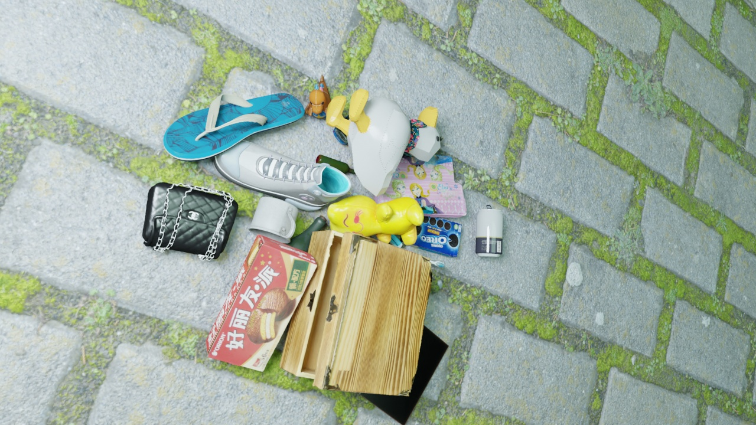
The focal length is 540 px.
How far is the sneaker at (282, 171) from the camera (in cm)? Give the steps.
Opposite edges: (214, 158), (345, 195)
True span parallel to the image plane ≈ 26.2 cm
Span in pixels = √((345 - 214)² + (195 - 158)²) = 136 px
Distance from the camera = focal length · true span / span in pixels = 540 · 26.2 / 136 = 104.0 cm
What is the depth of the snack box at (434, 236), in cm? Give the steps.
Opposite edges: (416, 230), (459, 239)
True span parallel to the image plane ≈ 10.4 cm
Span in pixels = √((459 - 416)² + (239 - 230)²) = 44 px
Distance from the camera = focal length · true span / span in pixels = 540 · 10.4 / 44 = 127.6 cm
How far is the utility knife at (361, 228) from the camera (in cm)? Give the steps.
Opposite edges: (345, 222), (402, 241)
True span parallel to the image plane ≈ 13.3 cm
Span in pixels = √((402 - 345)² + (241 - 222)²) = 60 px
Distance from the camera = focal length · true span / span in pixels = 540 · 13.3 / 60 = 119.7 cm
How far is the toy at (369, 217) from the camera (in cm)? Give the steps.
Opposite edges: (327, 217), (423, 221)
True span parallel to the image plane ≈ 19.7 cm
Span in pixels = √((423 - 327)² + (221 - 217)²) = 96 px
Distance from the camera = focal length · true span / span in pixels = 540 · 19.7 / 96 = 110.8 cm
